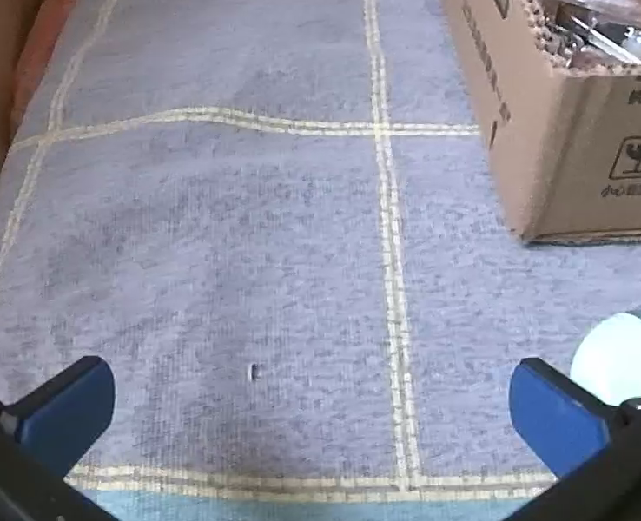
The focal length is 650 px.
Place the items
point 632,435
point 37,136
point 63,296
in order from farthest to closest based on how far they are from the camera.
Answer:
point 37,136, point 63,296, point 632,435

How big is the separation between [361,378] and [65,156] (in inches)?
6.09

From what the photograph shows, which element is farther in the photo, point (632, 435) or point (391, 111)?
point (391, 111)

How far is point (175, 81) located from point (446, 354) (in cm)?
17.3

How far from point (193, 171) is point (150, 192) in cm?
1.9

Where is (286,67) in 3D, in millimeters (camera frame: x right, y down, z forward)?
(-16, -89, 288)

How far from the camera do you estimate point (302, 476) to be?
7.01 inches

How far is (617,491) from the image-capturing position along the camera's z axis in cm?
6.9

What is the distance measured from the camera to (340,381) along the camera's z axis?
197 millimetres

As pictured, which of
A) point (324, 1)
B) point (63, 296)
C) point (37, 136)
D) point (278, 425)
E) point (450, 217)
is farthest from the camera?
point (324, 1)

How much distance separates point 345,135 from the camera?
0.262 meters

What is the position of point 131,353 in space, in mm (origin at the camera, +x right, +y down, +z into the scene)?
(-60, 30, 199)

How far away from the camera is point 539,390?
0.129 metres

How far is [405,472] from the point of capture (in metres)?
0.179

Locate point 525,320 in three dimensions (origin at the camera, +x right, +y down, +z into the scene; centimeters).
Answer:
(6.8, 2.1, 20.9)

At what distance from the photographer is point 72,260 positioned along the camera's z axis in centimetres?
22.1

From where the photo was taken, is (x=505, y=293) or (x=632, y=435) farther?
(x=505, y=293)

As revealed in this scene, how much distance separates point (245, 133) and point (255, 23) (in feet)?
0.277

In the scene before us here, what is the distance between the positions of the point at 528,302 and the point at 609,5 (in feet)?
0.558

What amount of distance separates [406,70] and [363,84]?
0.95 inches

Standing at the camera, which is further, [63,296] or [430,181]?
[430,181]

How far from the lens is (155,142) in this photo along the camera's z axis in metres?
0.257

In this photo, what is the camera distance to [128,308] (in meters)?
0.209
